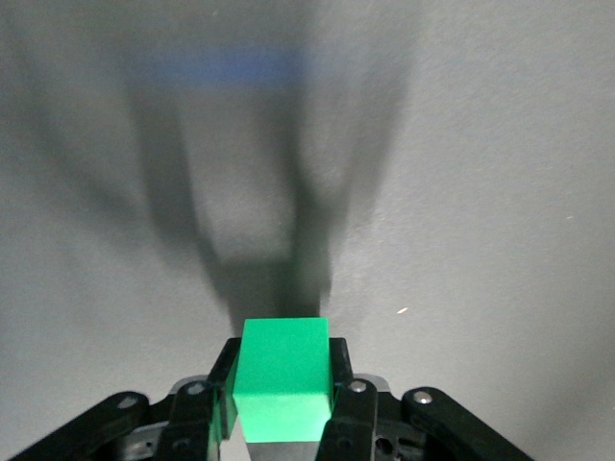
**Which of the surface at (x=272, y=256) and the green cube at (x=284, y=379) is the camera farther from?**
The surface at (x=272, y=256).

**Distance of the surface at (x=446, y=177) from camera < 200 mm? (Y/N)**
Y.

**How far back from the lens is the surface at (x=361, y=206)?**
14.2 cm.

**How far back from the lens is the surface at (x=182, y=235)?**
14.5 cm.

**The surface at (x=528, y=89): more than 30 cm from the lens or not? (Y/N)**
N.

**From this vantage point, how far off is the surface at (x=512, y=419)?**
23.8 cm.

